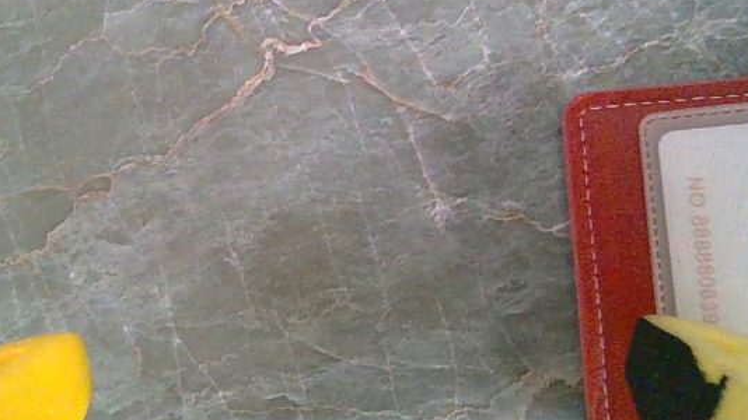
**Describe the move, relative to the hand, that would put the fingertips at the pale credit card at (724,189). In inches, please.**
right by 2.7 / up by 0.8 / forward by 0.8

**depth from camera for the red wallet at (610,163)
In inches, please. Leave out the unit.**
4.3

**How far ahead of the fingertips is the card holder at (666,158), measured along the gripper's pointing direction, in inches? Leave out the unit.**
1.0

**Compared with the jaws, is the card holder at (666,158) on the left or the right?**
right

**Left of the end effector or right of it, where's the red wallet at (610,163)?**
right

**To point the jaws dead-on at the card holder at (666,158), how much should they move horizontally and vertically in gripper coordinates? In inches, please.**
right by 2.3 / up by 0.9

